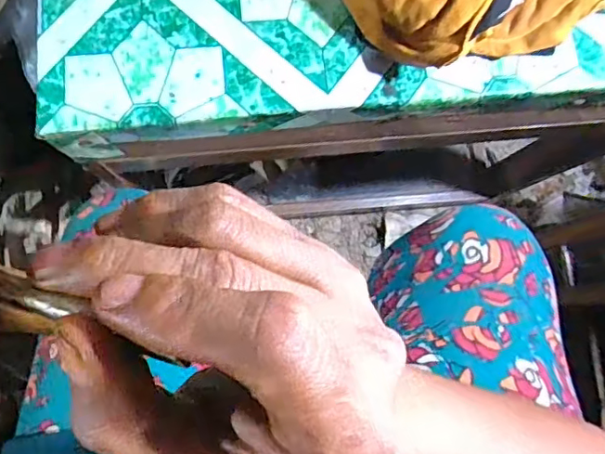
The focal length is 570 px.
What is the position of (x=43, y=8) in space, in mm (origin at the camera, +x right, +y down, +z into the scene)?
(-182, -152, 370)

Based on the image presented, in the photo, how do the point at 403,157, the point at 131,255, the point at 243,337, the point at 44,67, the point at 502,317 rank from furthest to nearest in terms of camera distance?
the point at 403,157 > the point at 502,317 > the point at 44,67 > the point at 131,255 > the point at 243,337

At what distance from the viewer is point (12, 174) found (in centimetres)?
78.1

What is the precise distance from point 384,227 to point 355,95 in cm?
60.4

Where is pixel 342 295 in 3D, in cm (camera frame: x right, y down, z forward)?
(1.1, 1.8, 16.2)

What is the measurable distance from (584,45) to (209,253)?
14.49 inches

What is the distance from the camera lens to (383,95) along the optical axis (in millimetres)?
388

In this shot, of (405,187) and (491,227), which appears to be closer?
(491,227)

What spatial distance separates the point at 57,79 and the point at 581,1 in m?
0.361

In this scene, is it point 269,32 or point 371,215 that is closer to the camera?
point 269,32

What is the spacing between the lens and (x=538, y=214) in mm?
984

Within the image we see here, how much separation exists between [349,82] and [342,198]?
21.54 inches

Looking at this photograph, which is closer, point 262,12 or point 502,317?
point 262,12

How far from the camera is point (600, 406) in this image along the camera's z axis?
758 millimetres

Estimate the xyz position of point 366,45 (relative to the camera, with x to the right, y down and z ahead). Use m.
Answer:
(0.044, -0.128, 0.388)

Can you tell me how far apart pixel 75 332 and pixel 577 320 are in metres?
0.771

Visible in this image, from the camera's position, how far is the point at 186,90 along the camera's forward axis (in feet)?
1.231

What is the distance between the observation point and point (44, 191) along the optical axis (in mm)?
801

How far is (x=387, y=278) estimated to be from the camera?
0.533 meters

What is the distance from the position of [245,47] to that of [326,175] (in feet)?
1.750

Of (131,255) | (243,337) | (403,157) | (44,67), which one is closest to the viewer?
(243,337)

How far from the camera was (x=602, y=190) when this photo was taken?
100.4 centimetres

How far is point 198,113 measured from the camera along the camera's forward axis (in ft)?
1.232
